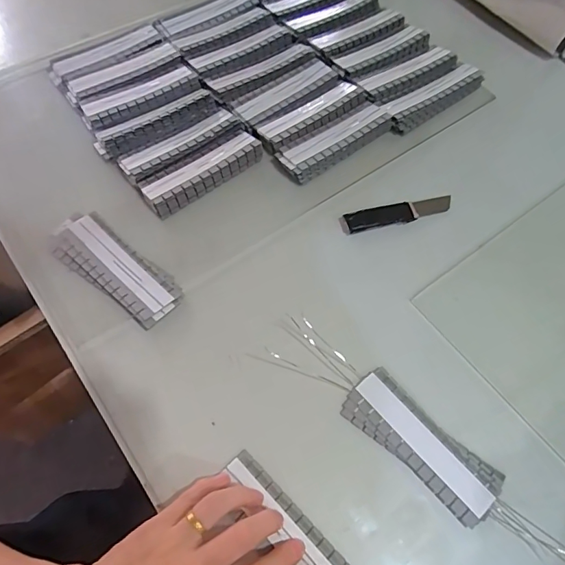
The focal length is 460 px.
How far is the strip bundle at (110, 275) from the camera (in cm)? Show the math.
Edge pixels: (62, 224), (168, 313)
Actual size across the view: about 12.5 cm
Size in the image = sqrt((168 - 62)^2 + (313 - 224)^2) = 138 px
Depth = focal length * actual size / size in the image = 460 * 12.5 / 138 = 41.7 cm
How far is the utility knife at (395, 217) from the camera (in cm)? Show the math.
Edge pixels: (340, 225), (450, 203)
Actual size across the view: about 11.1 cm
Size in the image = sqrt((450 - 340)^2 + (225 - 203)^2) = 112 px
Depth = focal length * actual size / size in the image = 460 * 11.1 / 112 = 45.6 cm
